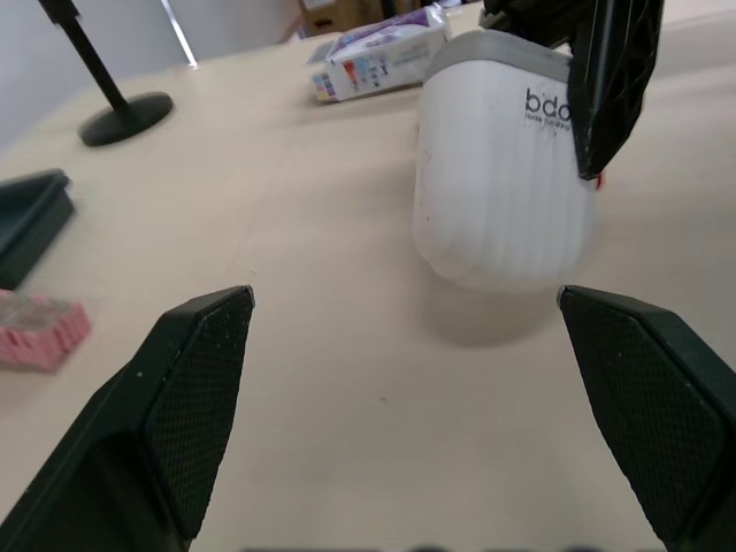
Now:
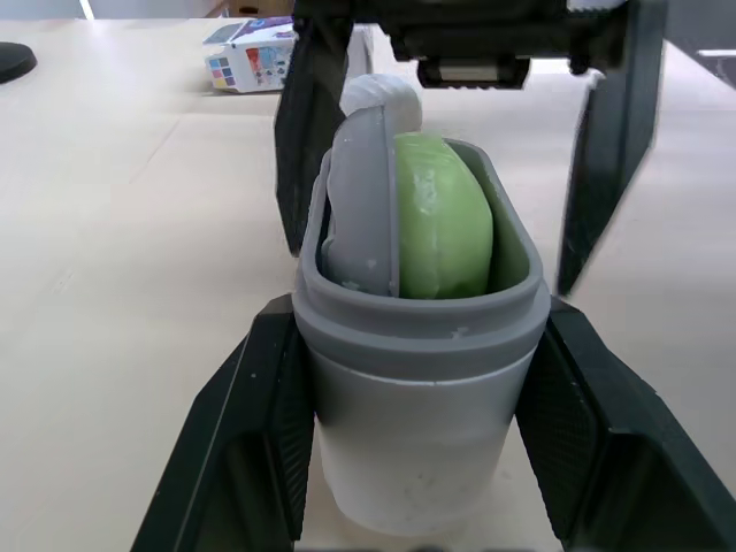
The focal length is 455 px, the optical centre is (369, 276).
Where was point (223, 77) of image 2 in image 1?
[325, 89]
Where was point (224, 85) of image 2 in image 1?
[326, 96]
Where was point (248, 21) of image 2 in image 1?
[338, 37]
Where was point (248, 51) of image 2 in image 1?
[345, 63]
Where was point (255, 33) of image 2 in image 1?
[348, 47]
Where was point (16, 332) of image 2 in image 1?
hidden
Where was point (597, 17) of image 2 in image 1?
out of view
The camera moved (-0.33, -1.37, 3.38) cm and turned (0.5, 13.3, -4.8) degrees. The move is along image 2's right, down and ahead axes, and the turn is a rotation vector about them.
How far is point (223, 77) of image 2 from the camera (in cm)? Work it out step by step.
Same point in image 1: (325, 89)
Lens distortion: small
Without the rotation = (325, 89) rotated by (-0.5, -13.3, 4.8) degrees = (231, 77)
Parallax in x = 231 - 223 = 8 px, too small to triangulate
Depth ≈ 33.4 cm
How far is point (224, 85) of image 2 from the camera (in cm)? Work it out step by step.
Same point in image 1: (326, 96)
Lens distortion: small
Without the rotation = (326, 96) rotated by (-0.5, -13.3, 4.8) degrees = (232, 85)
Parallax in x = 232 - 224 = 8 px, too small to triangulate
Depth ≈ 33.9 cm
